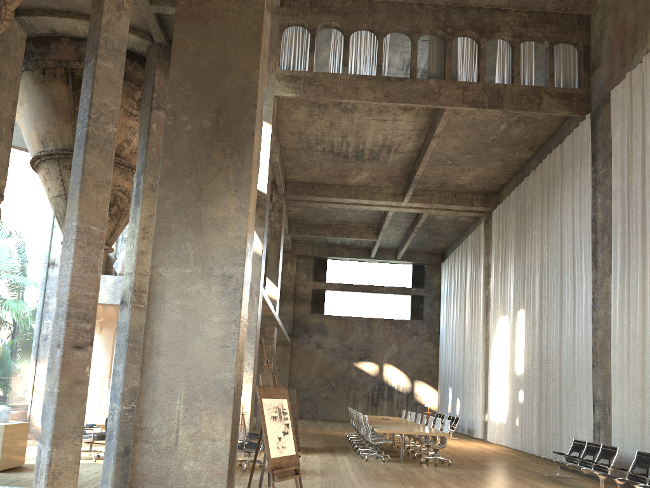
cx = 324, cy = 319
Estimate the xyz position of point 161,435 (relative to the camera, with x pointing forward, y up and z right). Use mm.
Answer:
(6198, -1288, -1816)

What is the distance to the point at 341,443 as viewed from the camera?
16.8m

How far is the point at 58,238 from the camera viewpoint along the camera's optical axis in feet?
44.2

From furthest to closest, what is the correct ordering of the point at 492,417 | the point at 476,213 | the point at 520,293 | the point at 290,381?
the point at 290,381 > the point at 476,213 > the point at 492,417 > the point at 520,293

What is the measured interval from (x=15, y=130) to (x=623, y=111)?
12440 mm

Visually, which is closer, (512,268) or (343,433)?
(512,268)

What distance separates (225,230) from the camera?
6.51 meters

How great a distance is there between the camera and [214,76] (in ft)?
22.1

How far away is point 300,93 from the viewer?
14.0 metres

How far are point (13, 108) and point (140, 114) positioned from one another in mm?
1696

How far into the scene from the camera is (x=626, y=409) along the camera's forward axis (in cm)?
1121

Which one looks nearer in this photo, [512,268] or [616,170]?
[616,170]

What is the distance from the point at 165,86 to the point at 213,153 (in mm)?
2177

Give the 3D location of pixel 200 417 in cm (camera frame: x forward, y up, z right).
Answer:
(623, -110, -139)

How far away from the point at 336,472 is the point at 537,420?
759 centimetres

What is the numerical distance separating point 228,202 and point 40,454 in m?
3.36

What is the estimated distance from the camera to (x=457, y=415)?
80.9 ft

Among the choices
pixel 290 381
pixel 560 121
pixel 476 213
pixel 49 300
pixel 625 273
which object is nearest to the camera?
pixel 625 273

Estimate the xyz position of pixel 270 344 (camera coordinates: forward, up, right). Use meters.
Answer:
(20.51, -0.93, -2.00)

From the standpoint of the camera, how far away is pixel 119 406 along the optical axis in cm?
731

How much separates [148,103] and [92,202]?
274cm

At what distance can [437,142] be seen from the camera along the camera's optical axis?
1732 centimetres

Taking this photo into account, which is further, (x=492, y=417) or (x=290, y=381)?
(x=290, y=381)
